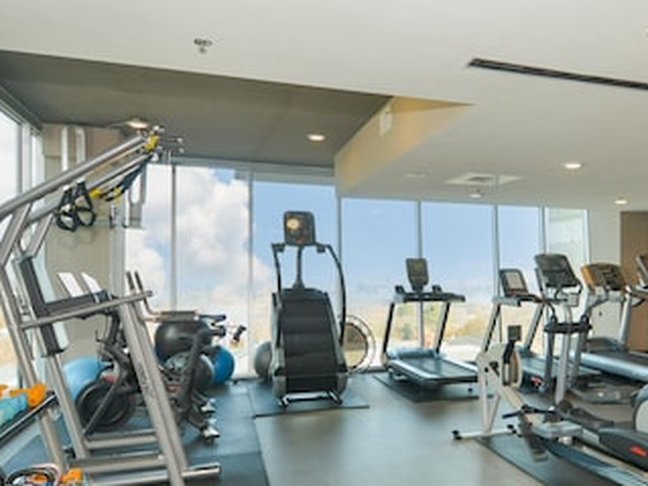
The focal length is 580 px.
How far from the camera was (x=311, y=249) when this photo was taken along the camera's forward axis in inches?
315

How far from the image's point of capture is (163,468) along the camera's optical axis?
164 inches

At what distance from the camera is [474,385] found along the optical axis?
6640mm

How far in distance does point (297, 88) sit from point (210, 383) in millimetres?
3461

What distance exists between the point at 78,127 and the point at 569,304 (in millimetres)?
5492

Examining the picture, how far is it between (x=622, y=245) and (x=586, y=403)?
3.62m

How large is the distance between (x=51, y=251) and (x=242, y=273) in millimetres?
2124

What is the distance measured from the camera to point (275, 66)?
9.96 ft

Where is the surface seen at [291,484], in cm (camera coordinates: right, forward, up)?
(-19, 379, -158)

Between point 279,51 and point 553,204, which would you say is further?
point 553,204

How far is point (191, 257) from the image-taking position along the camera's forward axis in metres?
7.74

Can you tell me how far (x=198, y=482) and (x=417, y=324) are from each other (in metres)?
5.13

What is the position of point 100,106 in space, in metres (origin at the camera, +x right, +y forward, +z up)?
(-2.04, 6.12, 1.26)

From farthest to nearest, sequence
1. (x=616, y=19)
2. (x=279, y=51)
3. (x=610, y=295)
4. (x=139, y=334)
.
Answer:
(x=610, y=295)
(x=139, y=334)
(x=279, y=51)
(x=616, y=19)

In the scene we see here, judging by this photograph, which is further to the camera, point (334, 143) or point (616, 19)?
point (334, 143)

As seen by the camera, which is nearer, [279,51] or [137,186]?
[279,51]

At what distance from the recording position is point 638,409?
3.53 meters

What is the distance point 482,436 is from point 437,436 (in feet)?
1.28

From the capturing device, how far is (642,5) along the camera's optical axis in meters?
2.08

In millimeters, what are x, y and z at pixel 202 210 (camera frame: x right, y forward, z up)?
(-1469, 7855, 386)

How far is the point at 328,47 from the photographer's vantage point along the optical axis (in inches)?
108

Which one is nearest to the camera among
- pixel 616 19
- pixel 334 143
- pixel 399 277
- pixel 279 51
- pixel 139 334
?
pixel 616 19

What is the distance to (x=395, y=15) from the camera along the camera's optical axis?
92.2 inches
